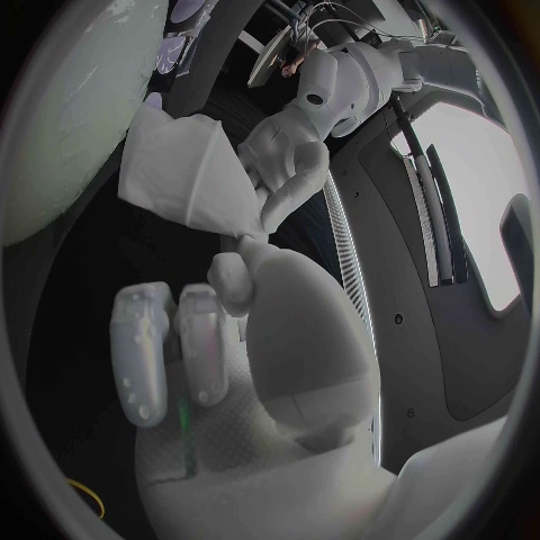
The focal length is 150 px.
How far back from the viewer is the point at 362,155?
1.79m

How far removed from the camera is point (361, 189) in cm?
171.2

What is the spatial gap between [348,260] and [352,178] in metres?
1.11

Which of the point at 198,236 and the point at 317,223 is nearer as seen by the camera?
the point at 198,236

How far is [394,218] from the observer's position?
4.102 ft

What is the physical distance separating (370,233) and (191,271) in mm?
1792

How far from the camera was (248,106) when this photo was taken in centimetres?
158.1

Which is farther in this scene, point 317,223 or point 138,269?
point 317,223

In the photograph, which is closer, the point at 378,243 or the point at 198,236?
the point at 198,236

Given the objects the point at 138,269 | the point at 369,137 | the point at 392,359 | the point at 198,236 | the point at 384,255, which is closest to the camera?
the point at 138,269

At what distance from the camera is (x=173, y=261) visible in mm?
509

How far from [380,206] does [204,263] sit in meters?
1.90

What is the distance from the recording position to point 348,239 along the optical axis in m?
1.70

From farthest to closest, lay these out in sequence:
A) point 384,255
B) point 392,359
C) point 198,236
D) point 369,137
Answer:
point 369,137 > point 384,255 > point 392,359 > point 198,236

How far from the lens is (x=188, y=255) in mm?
556

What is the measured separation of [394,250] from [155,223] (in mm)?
1861

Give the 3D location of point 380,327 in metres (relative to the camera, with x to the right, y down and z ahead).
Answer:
(1.064, 0.430, 1.127)

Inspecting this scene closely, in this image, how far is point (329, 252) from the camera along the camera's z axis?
1.54 m

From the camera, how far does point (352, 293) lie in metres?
1.41

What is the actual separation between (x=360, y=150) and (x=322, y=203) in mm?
1051

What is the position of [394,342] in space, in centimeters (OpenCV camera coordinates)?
(111.5, 50.5, 97.8)

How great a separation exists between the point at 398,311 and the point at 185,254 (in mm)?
1613

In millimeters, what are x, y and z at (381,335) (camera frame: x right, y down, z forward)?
(1058, 481, 1093)
